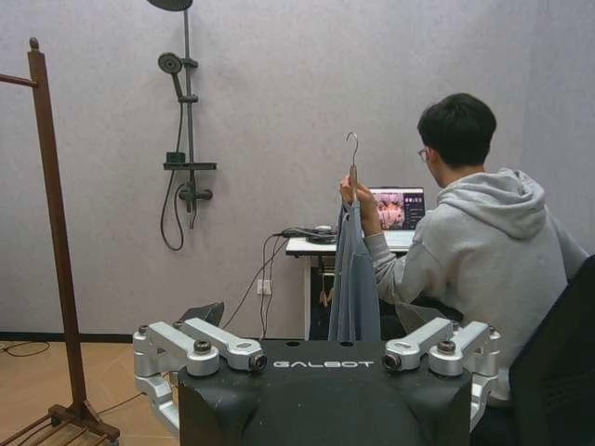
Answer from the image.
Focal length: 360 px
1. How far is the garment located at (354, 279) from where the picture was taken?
about 2.7 feet
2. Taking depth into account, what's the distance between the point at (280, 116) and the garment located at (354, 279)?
about 4.7 feet
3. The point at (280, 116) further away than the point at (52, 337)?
no
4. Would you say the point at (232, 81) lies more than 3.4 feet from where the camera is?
yes
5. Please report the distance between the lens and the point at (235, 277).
about 7.2 feet
